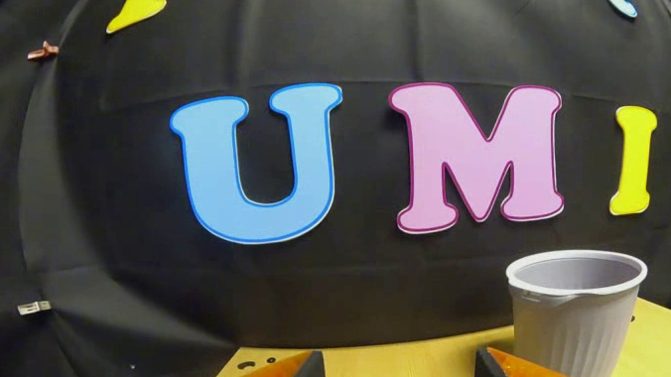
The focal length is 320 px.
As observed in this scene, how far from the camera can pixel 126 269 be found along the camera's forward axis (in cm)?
53.7

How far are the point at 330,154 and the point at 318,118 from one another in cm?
6.9

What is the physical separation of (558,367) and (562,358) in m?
0.018

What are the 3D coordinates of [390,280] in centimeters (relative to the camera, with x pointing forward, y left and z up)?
(53.6, -9.5, -18.6)

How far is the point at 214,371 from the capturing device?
22.01 inches

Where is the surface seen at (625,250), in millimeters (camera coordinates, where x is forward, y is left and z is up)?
(487, -657, -151)

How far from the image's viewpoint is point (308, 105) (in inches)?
19.84

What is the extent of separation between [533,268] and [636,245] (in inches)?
14.94

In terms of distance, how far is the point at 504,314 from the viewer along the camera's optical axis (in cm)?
53.7

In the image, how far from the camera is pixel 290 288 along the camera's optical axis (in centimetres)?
54.4

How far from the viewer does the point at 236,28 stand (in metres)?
0.501

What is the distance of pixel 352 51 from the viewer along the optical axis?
0.496 meters

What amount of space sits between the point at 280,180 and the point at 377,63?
272mm

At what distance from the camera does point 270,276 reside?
0.540m
